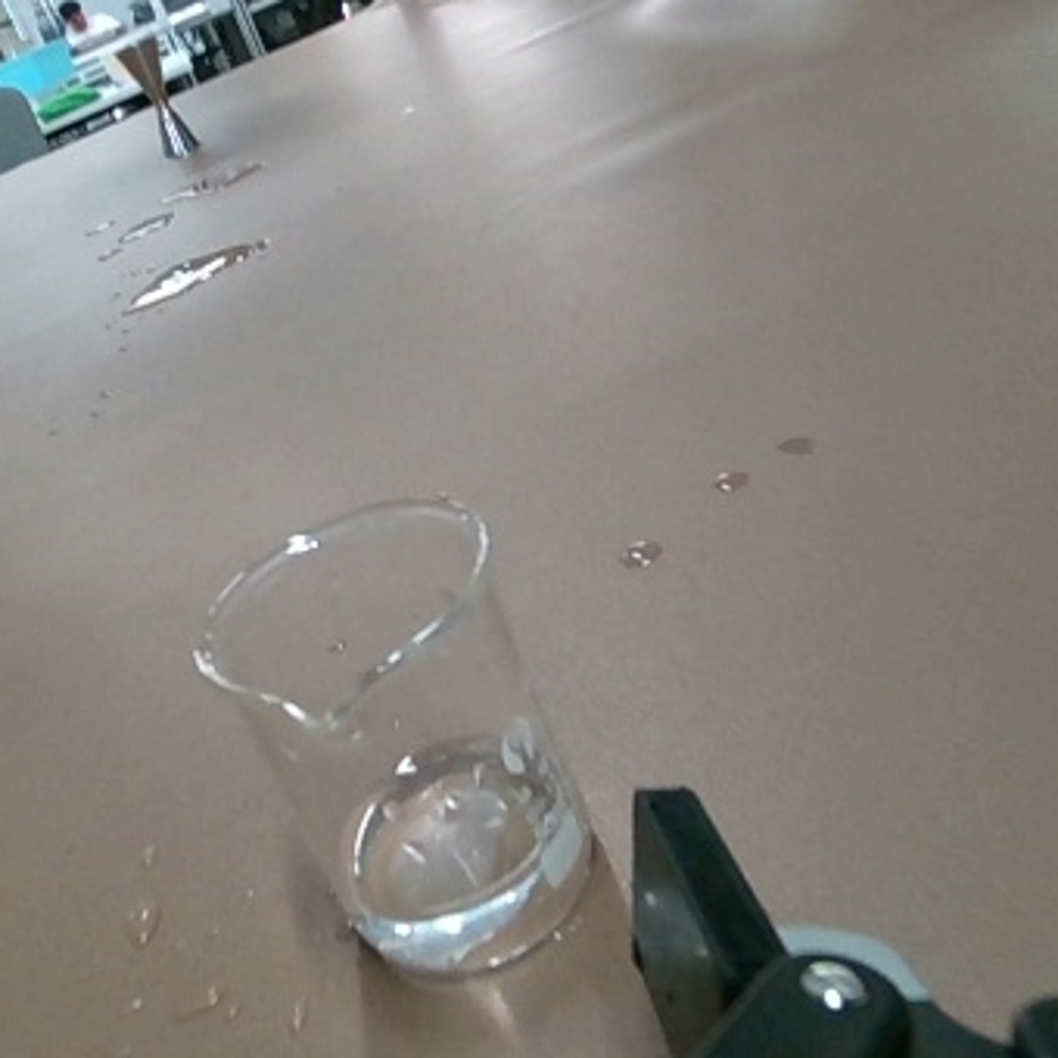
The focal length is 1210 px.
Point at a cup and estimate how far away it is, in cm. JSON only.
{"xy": [496, 826], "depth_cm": 18.5}
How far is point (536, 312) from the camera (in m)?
0.432
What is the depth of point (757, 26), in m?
0.704
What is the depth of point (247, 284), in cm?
63.6
